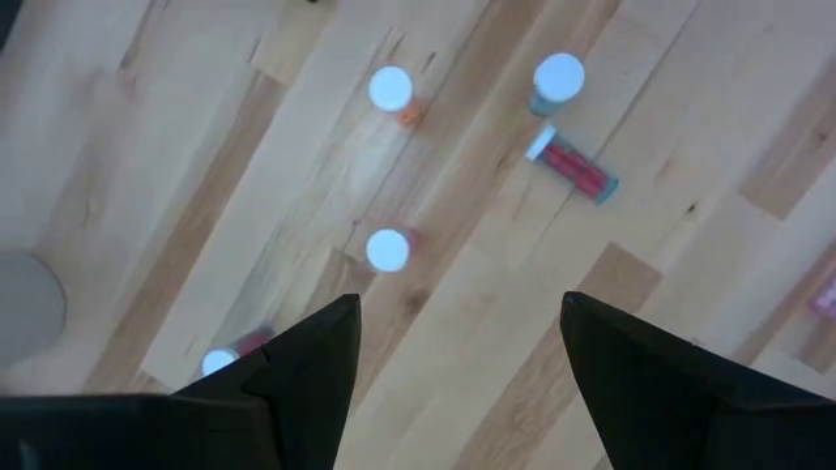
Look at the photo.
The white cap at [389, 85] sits 25 centimetres from the camera.
